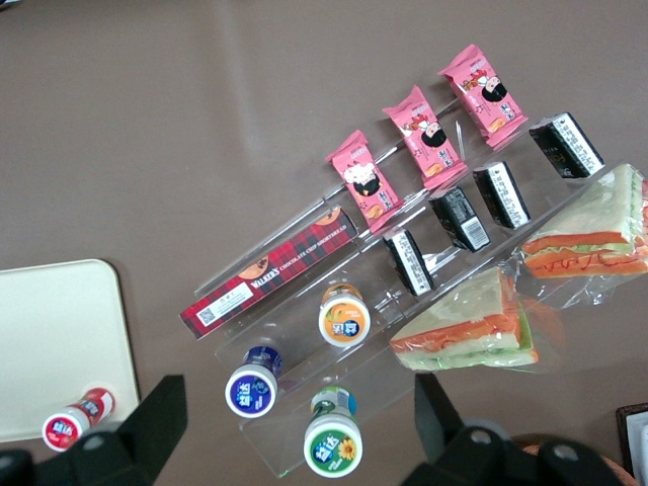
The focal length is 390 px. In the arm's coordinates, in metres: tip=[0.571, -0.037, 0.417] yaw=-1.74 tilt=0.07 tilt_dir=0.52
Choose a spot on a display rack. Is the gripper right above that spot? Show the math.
Display rack: pixel (281, 323)
Where the gripper would land: (336, 260)
Error right in the image ≈ -0.076 m
Error up in the image ≈ -0.084 m
Image right, in the arm's axes = (cos(yaw), sin(yaw)) = (cos(-1.74), sin(-1.74)) = (-0.168, -0.986)
Image up, in the arm's axes = (-sin(yaw), cos(yaw)) = (0.986, -0.168)
Move = error right × image right + error up × image up = -0.076 × (-0.168, -0.986) + (-0.084) × (0.986, -0.168) = (-0.070, 0.089) m
New position = tip + move = (0.571, -0.037) + (-0.070, 0.089) = (0.501, 0.052) m
Length of the move = √((-0.070)² + 0.089²) = 0.113 m
Lined up (within 0.02 m)? 0.113 ≥ 0.02, so no
